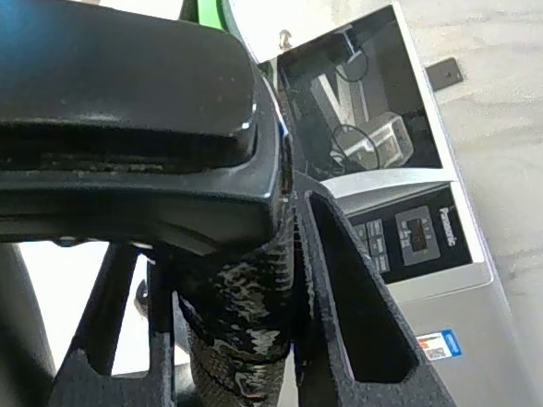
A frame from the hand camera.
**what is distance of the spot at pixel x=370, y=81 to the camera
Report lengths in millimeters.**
739 mm.

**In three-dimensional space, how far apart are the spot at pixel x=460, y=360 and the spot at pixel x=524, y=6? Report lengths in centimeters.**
96.5 cm.

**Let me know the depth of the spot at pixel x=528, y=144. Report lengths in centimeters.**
106.5 cm.

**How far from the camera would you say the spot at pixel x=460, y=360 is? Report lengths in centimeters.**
60.7 cm.

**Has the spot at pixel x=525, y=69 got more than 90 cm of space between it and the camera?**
Yep.

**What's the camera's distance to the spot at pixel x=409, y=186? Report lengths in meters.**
0.588 m.

